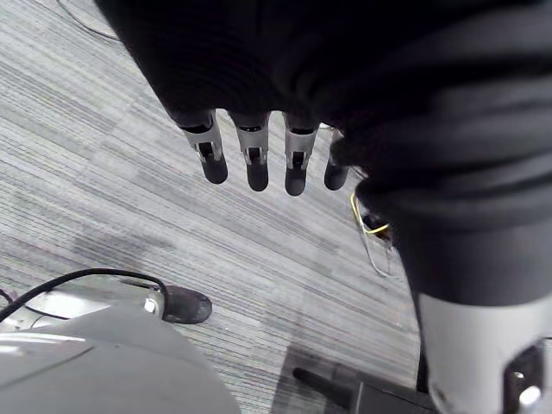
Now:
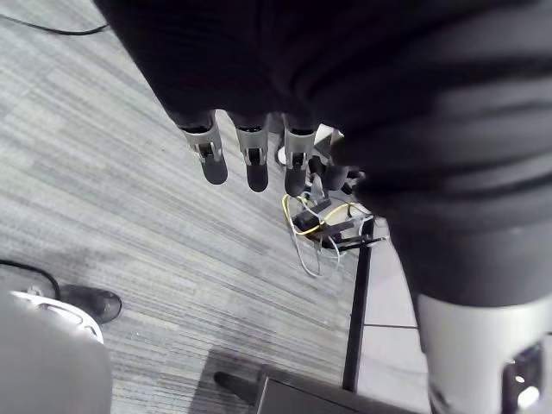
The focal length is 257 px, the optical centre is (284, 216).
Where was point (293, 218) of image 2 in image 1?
[363, 216]
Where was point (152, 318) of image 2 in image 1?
[238, 314]
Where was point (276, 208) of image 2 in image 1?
[346, 206]
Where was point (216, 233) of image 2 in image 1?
[289, 233]
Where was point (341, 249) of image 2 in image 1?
hidden
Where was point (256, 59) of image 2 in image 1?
on the gripper
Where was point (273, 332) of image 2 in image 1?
[346, 332]
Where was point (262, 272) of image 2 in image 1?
[333, 272]
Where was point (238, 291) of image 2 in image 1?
[311, 291]
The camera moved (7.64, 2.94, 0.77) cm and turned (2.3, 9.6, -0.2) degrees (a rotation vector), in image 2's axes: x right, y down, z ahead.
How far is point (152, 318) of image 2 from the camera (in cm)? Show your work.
Same point in image 1: (238, 314)
Lens distortion: small
Without the rotation = (238, 314) rotated by (-2.3, -9.6, 0.2) degrees = (190, 331)
Disparity in x = 190 - 152 = 38 px
Pixels from centre = 190 - 284 = -94 px
Depth = (focal length × move right - pixels from centre × move ahead) / disparity = (257 × 7.64 - (-94) × 0.77) / 38 = (1963.48 - (-72.38)) / 38 = 2035.86 / 38 = 53.6 cm
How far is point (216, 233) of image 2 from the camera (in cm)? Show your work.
Same point in image 1: (289, 233)
Lens distortion: small
Without the rotation = (289, 233) rotated by (-2.3, -9.6, 0.2) degrees = (246, 244)
Disparity in x = 246 - 216 = 30 px
Pixels from centre = 246 - 284 = -38 px
Depth = (focal length × move right - pixels from centre × move ahead) / disparity = (257 × 7.64 - (-38) × 0.77) / 30 = (1963.48 - (-29.26)) / 30 = 1992.74 / 30 = 66.4 cm
